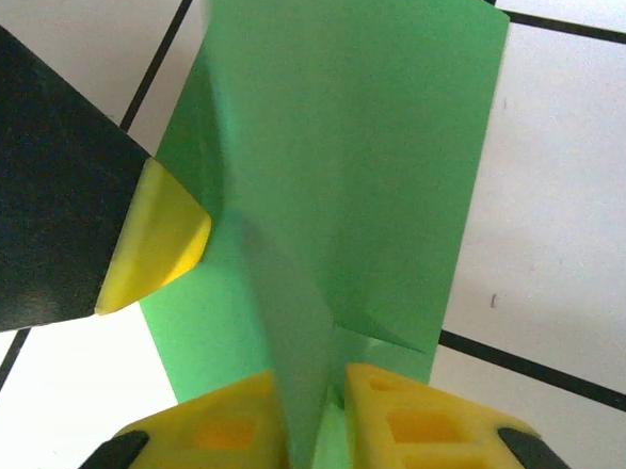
**how far away is the paper at (342, 164) from the camera in this shot
1) 3 centimeters 2) 23 centimeters 3) 12 centimeters 4) 6 centimeters**
3)

**Where along the depth axis is the spot at pixel (507, 332), counting from the camera?
1) 21 centimeters 2) 78 centimeters 3) 11 centimeters 4) 40 centimeters**
3)

**the depth at the spot at pixel (61, 358)?
1) 21 centimeters 2) 12 centimeters**
2)

**What is the true 3D distance from the paper at (342, 164) to the spot at pixel (154, 49)?
1) 8 centimeters 2) 14 centimeters**
1)

**Where along the depth axis is the spot at pixel (154, 49), counting from the camera?
1) 9 centimeters 2) 23 centimeters 3) 15 centimeters 4) 6 centimeters**
3)

**How far into the scene is the spot at pixel (579, 345), counting from the camera?
1) 10 centimeters 2) 5 centimeters**
1)

**How far off is the spot at pixel (507, 332) from the spot at pixel (456, 208)? Measure in cm. No need to be exact.**
4 centimeters.

